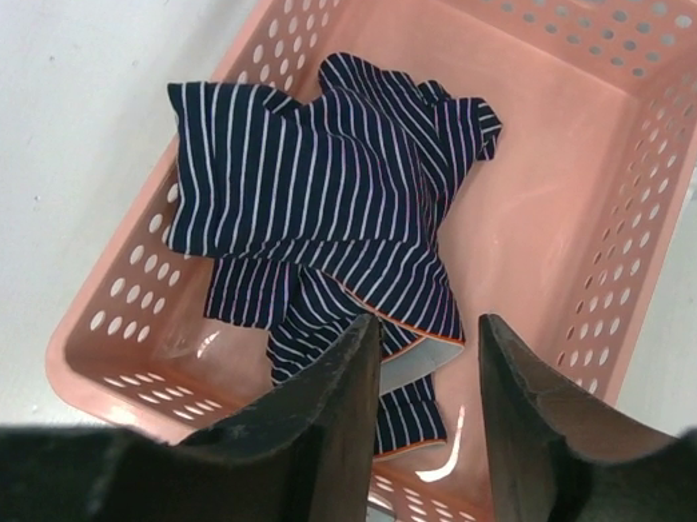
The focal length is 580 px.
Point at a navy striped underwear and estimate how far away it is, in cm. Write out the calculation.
Location: (321, 180)
Edge pixels: (173, 221), (443, 268)
Size in pixels = sqrt((443 - 173)^2 + (268 - 221)^2) = 274 px
Physical size ≈ 11.6 cm
Depth = focal length * physical size / size in pixels = 580 * 11.6 / 274 = 24.6 cm
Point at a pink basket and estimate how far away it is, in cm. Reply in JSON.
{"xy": [596, 76], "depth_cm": 36.3}
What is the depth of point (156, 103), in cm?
32.0
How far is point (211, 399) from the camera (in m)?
0.273
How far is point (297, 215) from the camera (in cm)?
23.1
